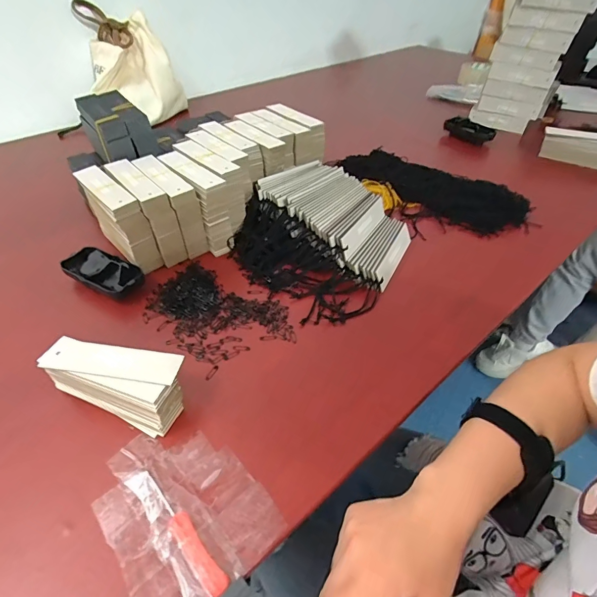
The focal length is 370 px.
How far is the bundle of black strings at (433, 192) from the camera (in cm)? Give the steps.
Opposite edges: (334, 164), (527, 222)
True span ≈ 34.3 cm
Span in the image = √((527 - 334)² + (222 - 164)²) = 202 px
Depth = focal length × true span / span in the image = 370 × 34.3 / 202 = 62.8 cm
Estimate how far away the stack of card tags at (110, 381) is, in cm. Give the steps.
Opposite edges: (37, 366), (181, 389)
True span ≈ 13.8 cm
Span in the image = √((181 - 37)² + (389 - 366)²) = 146 px
Depth = focal length × true span / span in the image = 370 × 13.8 / 146 = 35.0 cm
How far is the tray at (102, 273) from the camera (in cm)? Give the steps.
Opposite edges: (69, 257), (138, 288)
True span ≈ 9.8 cm
Span in the image = √((138 - 69)² + (288 - 257)²) = 76 px
Depth = focal length × true span / span in the image = 370 × 9.8 / 76 = 47.7 cm
